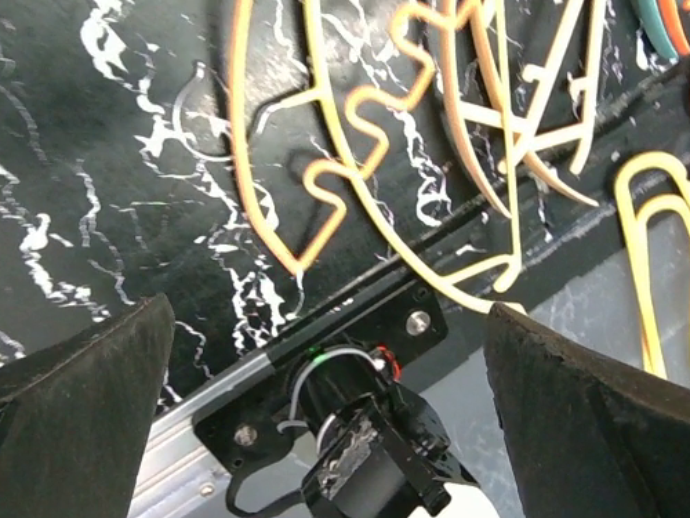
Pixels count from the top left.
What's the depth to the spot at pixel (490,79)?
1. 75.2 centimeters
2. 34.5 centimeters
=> 2
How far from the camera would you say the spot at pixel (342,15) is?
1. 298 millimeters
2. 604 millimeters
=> 1
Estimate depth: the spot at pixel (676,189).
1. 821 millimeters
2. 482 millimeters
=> 2
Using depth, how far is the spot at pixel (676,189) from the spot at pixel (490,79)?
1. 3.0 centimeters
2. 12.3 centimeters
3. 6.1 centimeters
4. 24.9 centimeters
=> 4
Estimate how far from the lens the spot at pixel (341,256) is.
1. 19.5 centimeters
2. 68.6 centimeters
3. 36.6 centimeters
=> 3
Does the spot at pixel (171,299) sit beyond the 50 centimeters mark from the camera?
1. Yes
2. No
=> 2
